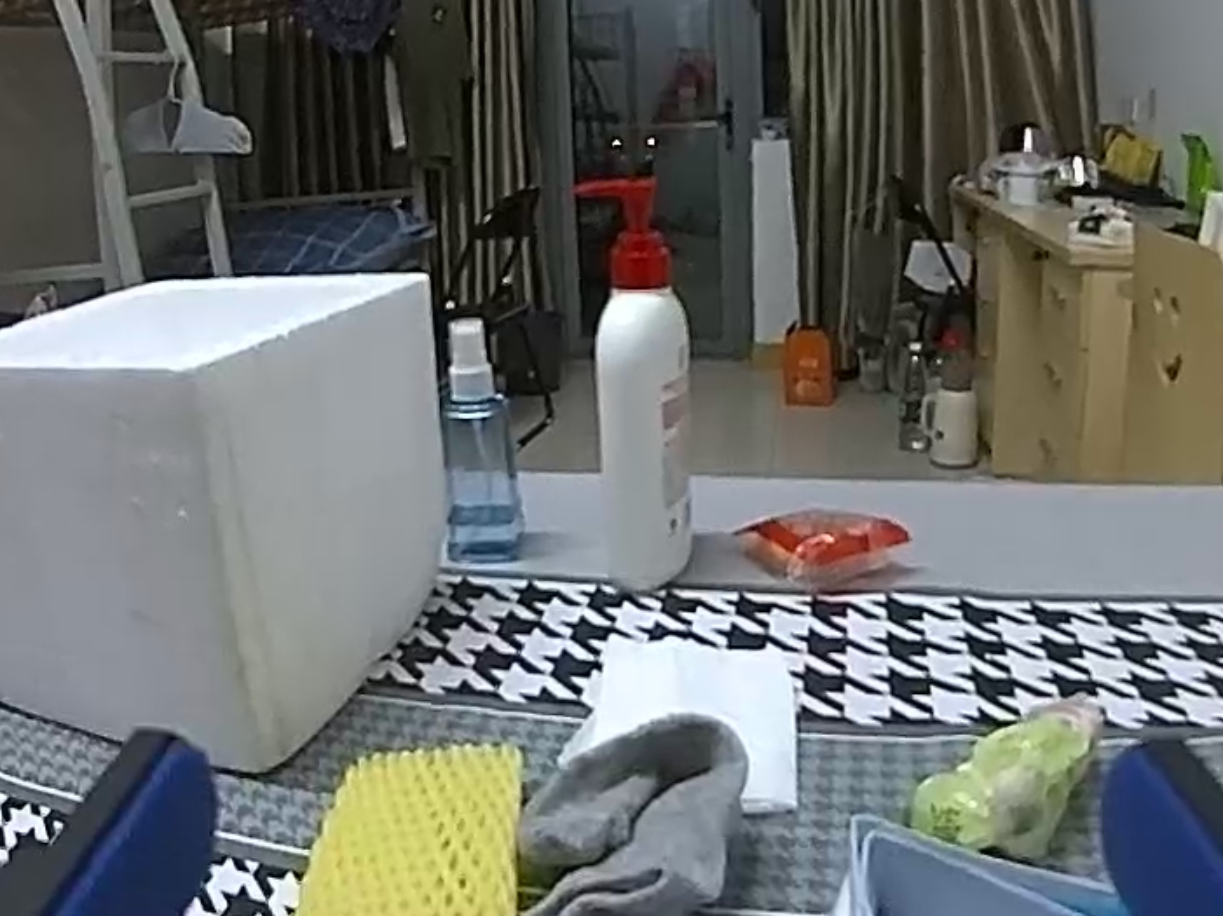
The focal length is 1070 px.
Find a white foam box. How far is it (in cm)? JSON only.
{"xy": [184, 485], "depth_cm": 34.8}
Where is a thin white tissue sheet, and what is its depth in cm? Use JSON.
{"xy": [745, 691], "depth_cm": 42.3}
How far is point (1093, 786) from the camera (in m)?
0.355
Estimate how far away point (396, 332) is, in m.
0.450
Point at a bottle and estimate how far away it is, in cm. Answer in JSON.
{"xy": [475, 423], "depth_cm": 55.8}
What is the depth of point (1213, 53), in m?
2.357
